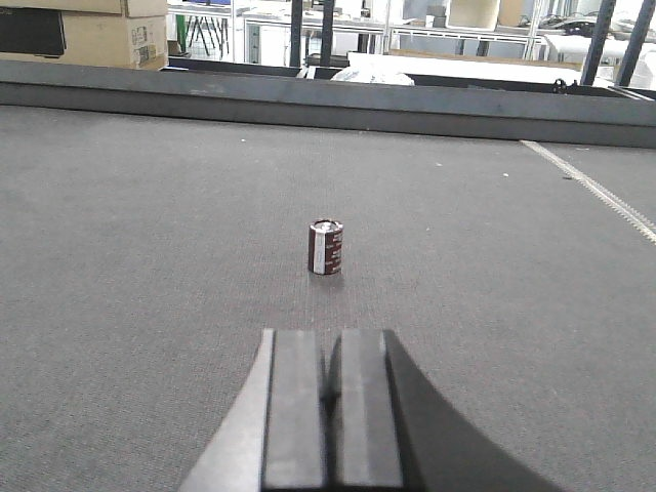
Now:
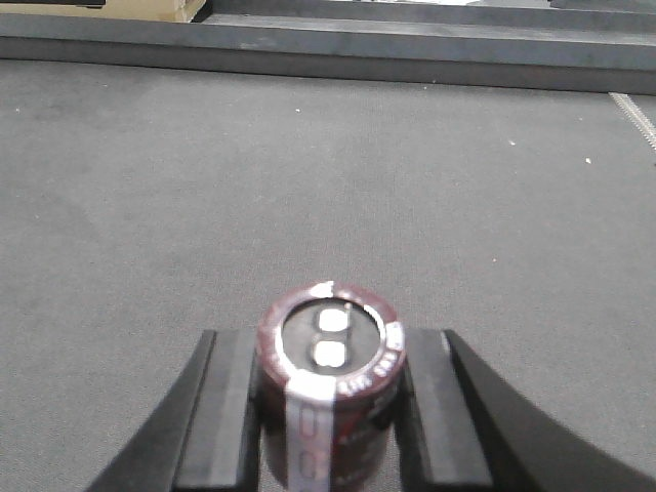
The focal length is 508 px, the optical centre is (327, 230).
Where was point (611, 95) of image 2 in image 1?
[522, 142]
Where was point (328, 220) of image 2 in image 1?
[271, 204]
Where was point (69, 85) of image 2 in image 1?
[18, 118]
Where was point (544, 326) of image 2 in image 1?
[477, 269]
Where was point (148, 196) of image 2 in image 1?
[89, 186]
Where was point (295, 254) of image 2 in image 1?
[238, 224]
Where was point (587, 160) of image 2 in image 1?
[505, 174]
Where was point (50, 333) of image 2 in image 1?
out of view
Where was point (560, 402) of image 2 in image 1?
[496, 315]
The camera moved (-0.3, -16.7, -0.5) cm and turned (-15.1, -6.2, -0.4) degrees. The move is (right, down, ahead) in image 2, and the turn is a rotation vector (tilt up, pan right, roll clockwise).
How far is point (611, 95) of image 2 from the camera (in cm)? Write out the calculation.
Match in image 1: (522, 142)
Lens distortion: small
Corrected for the turn = (522, 142) rotated by (15.1, 6.2, 0.4) degrees = (611, -13)
Disparity in y = -13 − 95 = -108 px
Pixels from centre = -13 − 230 = -243 px
Depth = (focal length × move down − pixels from centre × move ahead) ÷ disparity = (508 × (-16.7) − (-243) × (-0.5)) ÷ (-108) = (-8483.6 − 121.5) ÷ (-108) = -8605.1 ÷ (-108) = 79.7 cm
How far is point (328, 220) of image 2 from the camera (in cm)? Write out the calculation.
Match in image 1: (271, 204)
Lens distortion: small
Corrected for the turn = (271, 204) rotated by (15.1, 6.2, 0.4) degrees = (326, 65)
Disparity in y = 65 − 220 = -155 px
Pixels from centre = 65 − 230 = -165 px
Depth = (focal length × move down − pixels from centre × move ahead) ÷ disparity = (508 × (-16.7) − (-165) × (-0.5)) ÷ (-155) = (-8483.6 − 82.5) ÷ (-155) = -8566.1 ÷ (-155) = 55.3 cm
